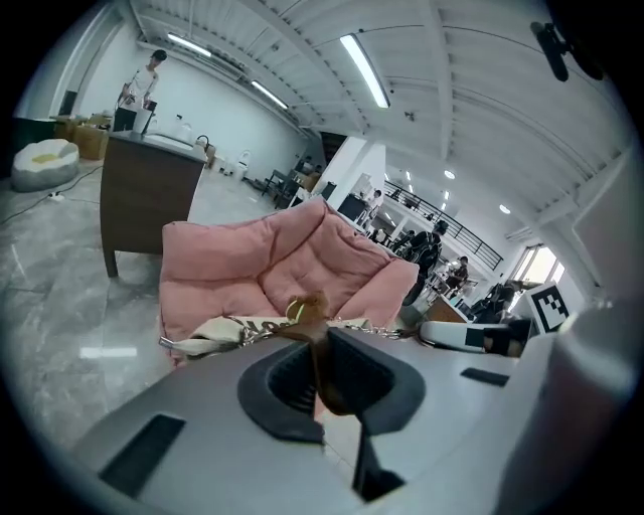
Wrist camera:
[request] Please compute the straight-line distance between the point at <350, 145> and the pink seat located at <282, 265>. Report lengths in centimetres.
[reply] 395.6
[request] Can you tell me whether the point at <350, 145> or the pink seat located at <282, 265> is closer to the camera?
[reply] pink seat located at <282, 265>
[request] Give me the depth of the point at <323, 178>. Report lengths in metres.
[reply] 3.631
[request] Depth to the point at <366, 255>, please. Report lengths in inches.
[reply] 24.6
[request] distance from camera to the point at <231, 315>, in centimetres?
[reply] 45.2
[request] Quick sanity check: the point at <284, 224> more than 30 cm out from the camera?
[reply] Yep.
